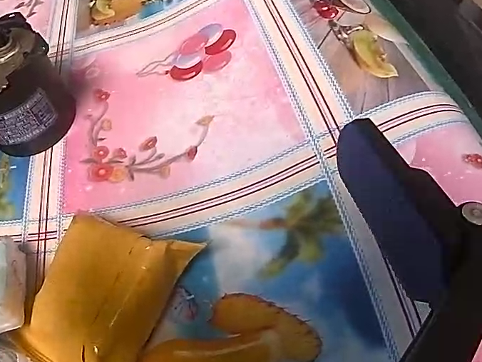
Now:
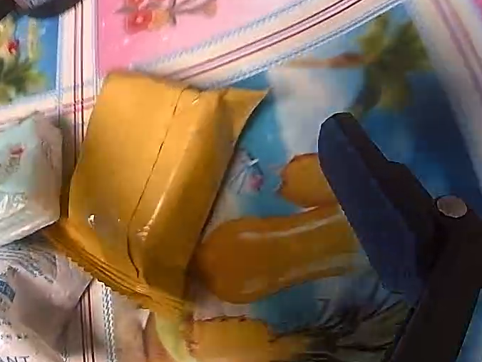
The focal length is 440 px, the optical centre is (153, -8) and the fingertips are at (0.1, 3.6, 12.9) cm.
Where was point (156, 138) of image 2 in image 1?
[112, 272]
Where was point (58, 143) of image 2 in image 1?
[24, 264]
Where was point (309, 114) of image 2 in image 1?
[239, 263]
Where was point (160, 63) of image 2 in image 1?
[117, 211]
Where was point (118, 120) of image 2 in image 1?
[81, 254]
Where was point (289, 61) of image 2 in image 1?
[225, 221]
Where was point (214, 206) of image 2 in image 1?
[155, 329]
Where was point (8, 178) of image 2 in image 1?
out of view
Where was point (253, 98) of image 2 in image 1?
[193, 249]
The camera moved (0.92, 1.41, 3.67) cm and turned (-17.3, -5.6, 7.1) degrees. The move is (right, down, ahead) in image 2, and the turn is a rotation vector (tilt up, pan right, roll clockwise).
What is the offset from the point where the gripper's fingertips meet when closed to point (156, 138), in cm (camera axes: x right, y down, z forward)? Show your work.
Match in image 1: (112, 272)
Lens distortion: too large to triangulate
Estimated depth ~ 12.9 cm
Right of the camera = (x - centre x) * depth / focal length = (156 - 153) * 12.9 / 440 = 0.1 cm
Down from the camera = (y - centre y) * depth / focal length = (138 - (-8)) * 12.9 / 440 = 4.3 cm
Offset = (right, down, depth) - fingertips = (0.1, 4.3, 12.9) - (0.1, 3.6, 12.9) = (0.0, 0.7, 0.0) cm
Between the fingers? yes
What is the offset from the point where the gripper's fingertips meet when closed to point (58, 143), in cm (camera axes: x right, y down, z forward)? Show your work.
Match in image 1: (24, 264)
Lens distortion: too large to triangulate
Estimated depth ~ 16.1 cm
Right of the camera ~ -3.7 cm
Down from the camera ~ 5.8 cm
Offset = (right, down, depth) - fingertips = (-3.7, 5.8, 16.1) - (0.1, 3.6, 12.9) = (-3.8, 2.2, 3.2) cm
Between the fingers? no
